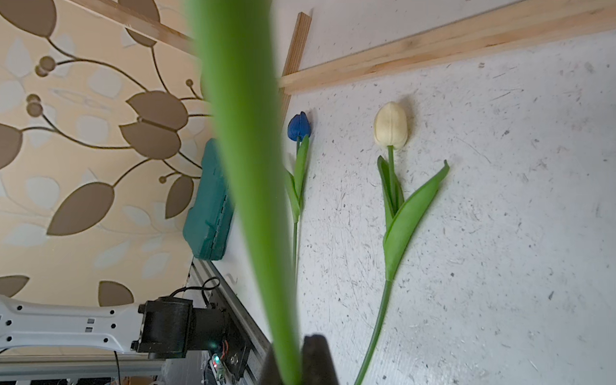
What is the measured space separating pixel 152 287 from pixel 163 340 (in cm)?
35.7

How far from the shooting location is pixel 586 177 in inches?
8.31

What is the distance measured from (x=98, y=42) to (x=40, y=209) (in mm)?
356

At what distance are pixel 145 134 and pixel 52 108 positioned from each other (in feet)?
0.596

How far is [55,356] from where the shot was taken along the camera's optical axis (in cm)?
74.3

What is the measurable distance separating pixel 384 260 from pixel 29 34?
2.547 ft

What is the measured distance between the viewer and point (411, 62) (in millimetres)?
323

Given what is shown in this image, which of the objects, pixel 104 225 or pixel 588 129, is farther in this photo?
pixel 104 225

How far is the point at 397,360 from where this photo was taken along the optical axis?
0.298m

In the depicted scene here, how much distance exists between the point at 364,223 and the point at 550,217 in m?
0.170

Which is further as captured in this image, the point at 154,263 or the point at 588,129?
the point at 154,263

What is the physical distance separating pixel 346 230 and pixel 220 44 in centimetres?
35.8

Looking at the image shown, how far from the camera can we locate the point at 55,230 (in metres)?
0.681

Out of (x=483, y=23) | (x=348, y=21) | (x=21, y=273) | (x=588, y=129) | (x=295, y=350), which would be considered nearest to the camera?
(x=295, y=350)

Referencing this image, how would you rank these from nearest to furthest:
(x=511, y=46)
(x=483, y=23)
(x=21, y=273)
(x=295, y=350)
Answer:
1. (x=295, y=350)
2. (x=511, y=46)
3. (x=483, y=23)
4. (x=21, y=273)

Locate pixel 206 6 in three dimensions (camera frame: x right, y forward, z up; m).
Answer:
(-0.011, 0.034, 0.019)

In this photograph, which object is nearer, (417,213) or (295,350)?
(295,350)

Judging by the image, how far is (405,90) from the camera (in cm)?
35.0

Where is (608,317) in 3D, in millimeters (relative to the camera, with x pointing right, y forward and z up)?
(168, 193, -65)

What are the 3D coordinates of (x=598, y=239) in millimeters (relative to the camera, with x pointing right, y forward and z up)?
(172, 202, -26)

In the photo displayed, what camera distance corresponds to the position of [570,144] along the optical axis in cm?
22.0

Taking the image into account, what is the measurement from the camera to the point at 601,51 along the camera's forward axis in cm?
21.5

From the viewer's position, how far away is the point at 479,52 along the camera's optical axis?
0.286 m
